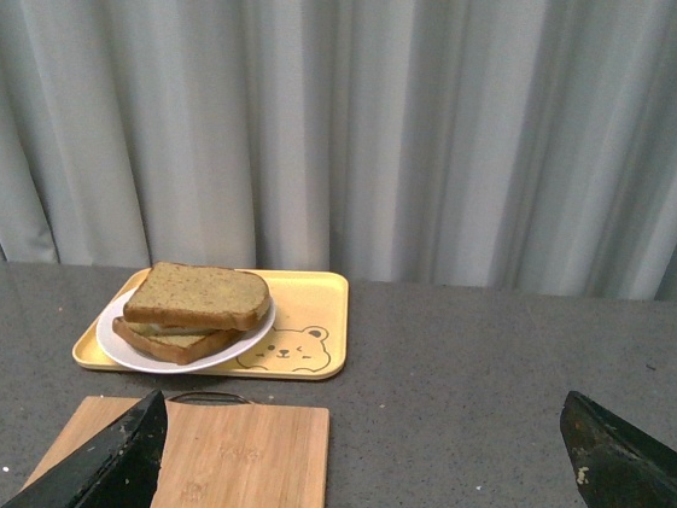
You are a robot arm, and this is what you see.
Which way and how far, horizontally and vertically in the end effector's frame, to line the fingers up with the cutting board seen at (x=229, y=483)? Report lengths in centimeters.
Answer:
It's 7.5 centimeters left and 24.7 centimeters down.
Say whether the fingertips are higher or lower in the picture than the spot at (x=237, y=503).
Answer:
The fingertips are higher in the picture.
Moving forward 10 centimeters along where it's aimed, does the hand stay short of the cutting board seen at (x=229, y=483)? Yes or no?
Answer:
yes
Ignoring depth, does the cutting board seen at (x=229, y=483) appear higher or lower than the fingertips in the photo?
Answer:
The cutting board seen at (x=229, y=483) is lower in the photo.
